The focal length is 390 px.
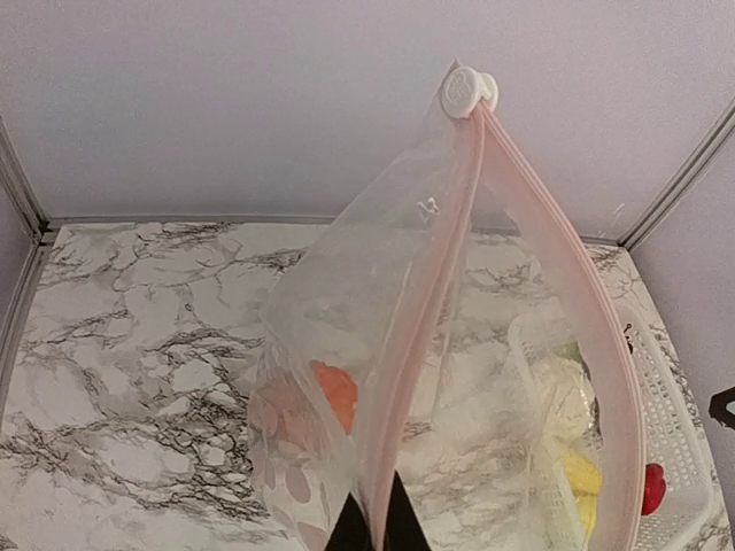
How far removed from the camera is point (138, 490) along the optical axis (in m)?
0.320

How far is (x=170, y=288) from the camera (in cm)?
46.8

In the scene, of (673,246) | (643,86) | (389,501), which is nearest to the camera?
(389,501)

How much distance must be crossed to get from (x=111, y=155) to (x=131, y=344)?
0.269 m

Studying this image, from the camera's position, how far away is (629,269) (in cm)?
71.3

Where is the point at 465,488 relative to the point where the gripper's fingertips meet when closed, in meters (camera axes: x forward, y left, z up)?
(0.306, -0.104, -0.185)

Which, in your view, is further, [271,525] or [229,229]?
[229,229]

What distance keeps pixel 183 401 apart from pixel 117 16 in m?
0.451

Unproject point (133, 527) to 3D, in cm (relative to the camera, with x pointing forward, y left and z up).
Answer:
(29.6, 25.2, -25.6)

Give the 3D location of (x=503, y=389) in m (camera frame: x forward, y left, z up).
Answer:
(0.467, -0.165, -0.137)

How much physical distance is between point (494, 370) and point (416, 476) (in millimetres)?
173

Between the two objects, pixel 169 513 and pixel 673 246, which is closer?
pixel 169 513

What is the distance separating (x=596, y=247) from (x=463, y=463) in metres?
0.557

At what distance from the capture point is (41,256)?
0.453 metres

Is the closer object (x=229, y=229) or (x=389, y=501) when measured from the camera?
(x=389, y=501)

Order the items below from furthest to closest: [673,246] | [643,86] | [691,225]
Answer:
[673,246] → [691,225] → [643,86]

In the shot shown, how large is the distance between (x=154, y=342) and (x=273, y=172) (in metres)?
0.284

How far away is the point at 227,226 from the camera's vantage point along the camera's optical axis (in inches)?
21.54

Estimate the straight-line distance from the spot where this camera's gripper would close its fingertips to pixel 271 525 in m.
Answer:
0.333

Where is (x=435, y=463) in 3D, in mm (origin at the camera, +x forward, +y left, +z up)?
(414, -71, -209)

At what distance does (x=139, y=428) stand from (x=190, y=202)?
0.340 metres

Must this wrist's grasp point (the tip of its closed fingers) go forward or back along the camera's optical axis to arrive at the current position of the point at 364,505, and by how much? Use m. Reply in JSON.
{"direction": "back", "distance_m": 0.019}

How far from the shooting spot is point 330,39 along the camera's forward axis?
0.385m

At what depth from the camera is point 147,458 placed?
34.4 centimetres

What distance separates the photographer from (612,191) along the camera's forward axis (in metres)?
0.642

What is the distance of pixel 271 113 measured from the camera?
452 mm

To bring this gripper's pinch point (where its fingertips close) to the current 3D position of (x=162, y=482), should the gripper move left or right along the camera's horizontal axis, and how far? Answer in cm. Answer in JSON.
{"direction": "left", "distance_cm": 22.7}
